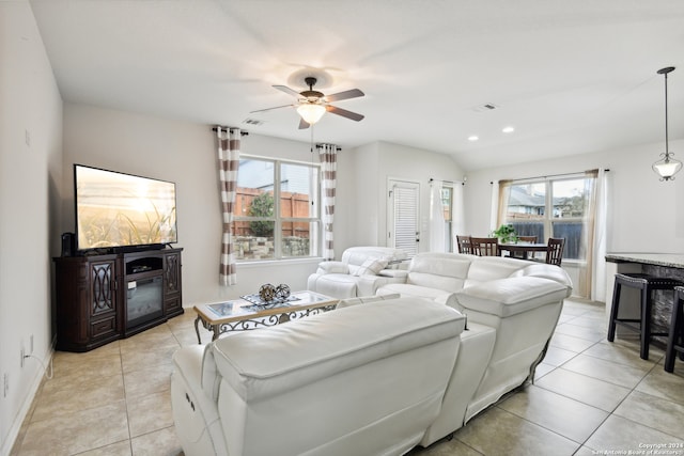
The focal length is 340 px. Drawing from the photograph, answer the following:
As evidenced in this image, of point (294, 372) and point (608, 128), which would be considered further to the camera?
point (608, 128)

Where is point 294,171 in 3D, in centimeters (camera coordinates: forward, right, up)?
(579, -81, 97)

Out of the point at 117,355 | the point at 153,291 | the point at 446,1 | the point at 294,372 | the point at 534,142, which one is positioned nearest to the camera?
the point at 294,372

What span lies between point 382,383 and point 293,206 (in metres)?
4.77

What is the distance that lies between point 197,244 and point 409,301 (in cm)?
408

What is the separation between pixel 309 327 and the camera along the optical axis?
3.67ft

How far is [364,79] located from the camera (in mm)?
3334

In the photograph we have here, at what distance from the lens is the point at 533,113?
435 cm

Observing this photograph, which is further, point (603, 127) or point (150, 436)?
point (603, 127)

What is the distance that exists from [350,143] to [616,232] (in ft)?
14.7

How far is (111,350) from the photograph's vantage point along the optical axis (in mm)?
3174

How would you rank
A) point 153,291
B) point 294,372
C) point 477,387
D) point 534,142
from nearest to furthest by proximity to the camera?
1. point 294,372
2. point 477,387
3. point 153,291
4. point 534,142

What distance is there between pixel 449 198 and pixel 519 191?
1.33 meters

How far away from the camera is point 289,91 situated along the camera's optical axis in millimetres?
2889

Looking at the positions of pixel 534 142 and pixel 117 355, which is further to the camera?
pixel 534 142

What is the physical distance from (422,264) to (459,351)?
292cm

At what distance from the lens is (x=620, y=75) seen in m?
3.19

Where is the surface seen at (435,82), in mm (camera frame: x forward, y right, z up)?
(3412, 943, 1466)

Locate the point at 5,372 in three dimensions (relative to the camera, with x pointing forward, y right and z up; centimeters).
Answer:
(183, -182, -78)

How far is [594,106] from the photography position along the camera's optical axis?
13.3 ft

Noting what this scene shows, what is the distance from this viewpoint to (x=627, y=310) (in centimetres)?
358

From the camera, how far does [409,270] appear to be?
4.53 m

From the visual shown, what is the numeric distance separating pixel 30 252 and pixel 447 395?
9.68 ft
